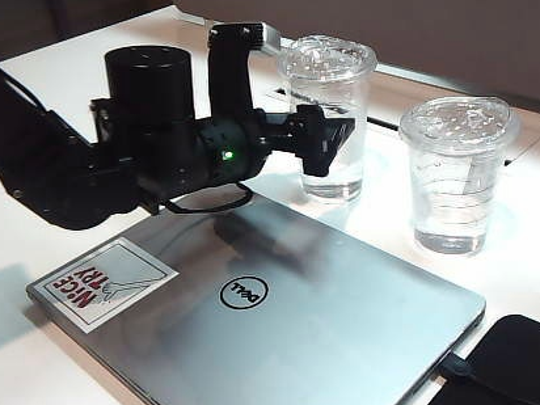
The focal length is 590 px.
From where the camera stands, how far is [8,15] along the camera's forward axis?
8.342ft

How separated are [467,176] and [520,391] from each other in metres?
0.171

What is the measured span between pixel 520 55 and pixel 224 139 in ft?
1.405

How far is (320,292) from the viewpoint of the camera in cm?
48.6

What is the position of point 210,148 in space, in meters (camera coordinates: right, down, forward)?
(-0.048, -0.043, 0.490)

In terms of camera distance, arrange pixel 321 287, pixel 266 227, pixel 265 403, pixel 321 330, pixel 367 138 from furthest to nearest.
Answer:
pixel 367 138
pixel 266 227
pixel 321 287
pixel 321 330
pixel 265 403

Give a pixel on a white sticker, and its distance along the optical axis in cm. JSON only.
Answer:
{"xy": [104, 283], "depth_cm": 52.9}

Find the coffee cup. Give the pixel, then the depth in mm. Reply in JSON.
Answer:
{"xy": [330, 80], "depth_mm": 550}

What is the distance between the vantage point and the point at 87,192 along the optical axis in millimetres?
441

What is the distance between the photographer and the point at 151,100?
43.6 cm

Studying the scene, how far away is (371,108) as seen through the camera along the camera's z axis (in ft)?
2.661

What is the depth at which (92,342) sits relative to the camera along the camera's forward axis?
1.549ft

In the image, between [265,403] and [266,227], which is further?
[266,227]

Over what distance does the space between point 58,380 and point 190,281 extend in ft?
0.423

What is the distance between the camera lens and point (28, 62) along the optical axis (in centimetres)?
111.0

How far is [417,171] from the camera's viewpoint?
501 millimetres

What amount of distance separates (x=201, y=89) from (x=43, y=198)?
52.0cm

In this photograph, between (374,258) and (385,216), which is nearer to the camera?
(374,258)

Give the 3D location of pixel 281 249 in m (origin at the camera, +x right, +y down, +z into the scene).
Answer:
(0.010, 0.043, 0.541)
